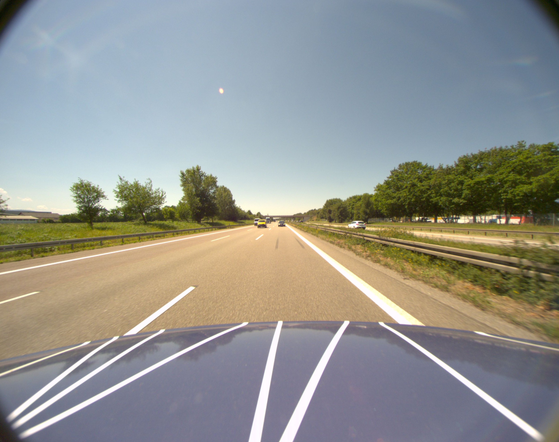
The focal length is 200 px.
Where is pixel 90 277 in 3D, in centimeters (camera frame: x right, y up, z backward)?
(-630, -179, -651)

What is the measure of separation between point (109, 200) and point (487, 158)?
59.3 m

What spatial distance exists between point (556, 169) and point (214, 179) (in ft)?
196

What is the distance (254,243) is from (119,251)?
8792 mm

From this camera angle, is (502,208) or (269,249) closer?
(269,249)

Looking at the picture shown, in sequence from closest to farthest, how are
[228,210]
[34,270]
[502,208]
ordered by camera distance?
1. [34,270]
2. [502,208]
3. [228,210]

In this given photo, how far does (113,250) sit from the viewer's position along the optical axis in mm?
13074

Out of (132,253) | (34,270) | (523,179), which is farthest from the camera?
(523,179)

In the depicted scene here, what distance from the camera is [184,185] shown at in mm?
51083

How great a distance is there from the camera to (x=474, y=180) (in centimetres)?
3379

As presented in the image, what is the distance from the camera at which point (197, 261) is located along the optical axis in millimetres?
8696

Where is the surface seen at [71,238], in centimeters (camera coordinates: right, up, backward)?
(-1508, -110, -1419)

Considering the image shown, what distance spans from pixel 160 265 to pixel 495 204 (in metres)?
55.2

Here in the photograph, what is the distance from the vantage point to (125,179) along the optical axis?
27.1 m

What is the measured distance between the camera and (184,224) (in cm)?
3568

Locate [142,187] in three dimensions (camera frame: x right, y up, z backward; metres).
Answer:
(-21.43, 5.49, -30.50)

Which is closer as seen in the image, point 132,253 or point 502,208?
point 132,253

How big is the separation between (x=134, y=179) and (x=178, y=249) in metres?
22.2

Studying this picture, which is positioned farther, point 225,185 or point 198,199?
point 225,185

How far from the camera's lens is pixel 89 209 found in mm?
20869

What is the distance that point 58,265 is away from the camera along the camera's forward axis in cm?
891

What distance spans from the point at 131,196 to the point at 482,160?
62515 millimetres

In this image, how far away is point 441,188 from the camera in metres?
42.5
